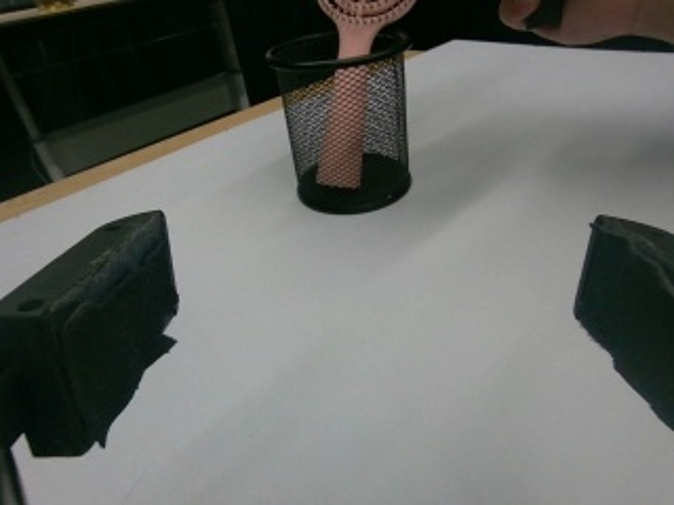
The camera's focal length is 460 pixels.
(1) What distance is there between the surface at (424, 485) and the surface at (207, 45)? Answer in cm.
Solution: 193.1 cm
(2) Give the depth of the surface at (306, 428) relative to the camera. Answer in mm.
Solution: 179 mm
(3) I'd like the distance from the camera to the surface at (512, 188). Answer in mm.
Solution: 310 mm
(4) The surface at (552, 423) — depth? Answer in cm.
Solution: 16.8 cm
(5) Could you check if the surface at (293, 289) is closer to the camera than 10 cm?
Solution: No
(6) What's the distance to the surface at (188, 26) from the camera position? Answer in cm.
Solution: 173.9 cm
